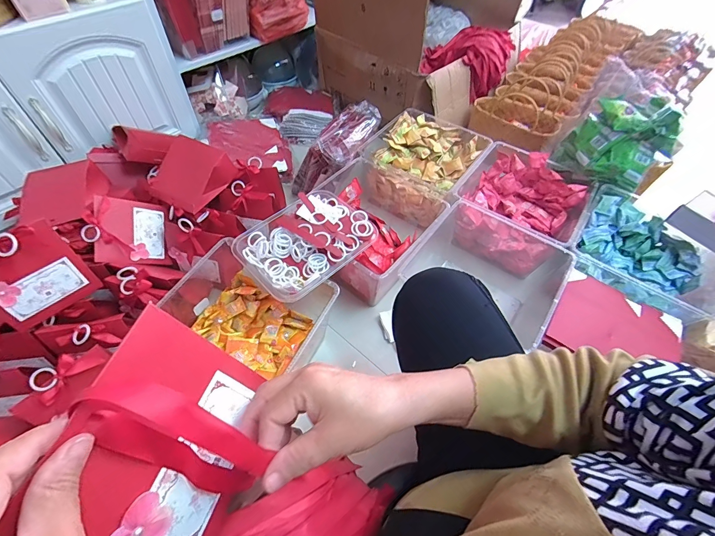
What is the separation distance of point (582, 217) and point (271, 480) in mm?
945

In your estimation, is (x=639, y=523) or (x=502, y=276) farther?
(x=502, y=276)

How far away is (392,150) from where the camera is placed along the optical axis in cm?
102.5

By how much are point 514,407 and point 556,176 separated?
0.868 meters

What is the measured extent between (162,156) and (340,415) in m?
0.904

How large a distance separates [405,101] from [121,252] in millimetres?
985

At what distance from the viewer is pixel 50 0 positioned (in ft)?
2.440

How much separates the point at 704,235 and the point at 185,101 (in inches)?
56.94

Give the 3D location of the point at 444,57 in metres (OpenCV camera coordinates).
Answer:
(0.332, -0.803, 1.289)

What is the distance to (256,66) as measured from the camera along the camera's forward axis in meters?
1.407

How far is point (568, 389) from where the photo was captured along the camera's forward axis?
0.944 ft

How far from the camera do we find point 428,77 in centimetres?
108.4

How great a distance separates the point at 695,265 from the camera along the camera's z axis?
2.664 ft

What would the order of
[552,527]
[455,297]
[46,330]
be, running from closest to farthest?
[552,527], [455,297], [46,330]

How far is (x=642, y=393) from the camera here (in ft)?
0.849

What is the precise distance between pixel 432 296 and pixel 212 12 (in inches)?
44.49

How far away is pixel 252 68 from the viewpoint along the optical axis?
1403mm

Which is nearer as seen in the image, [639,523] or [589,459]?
[639,523]

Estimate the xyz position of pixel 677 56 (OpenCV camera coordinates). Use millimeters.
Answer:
(1230, -814, 1303)

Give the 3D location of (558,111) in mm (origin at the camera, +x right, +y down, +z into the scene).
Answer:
(728, -566, 1225)

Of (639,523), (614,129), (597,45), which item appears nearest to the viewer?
(639,523)

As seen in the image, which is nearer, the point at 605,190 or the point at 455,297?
the point at 455,297

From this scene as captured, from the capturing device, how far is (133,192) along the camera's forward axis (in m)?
0.880
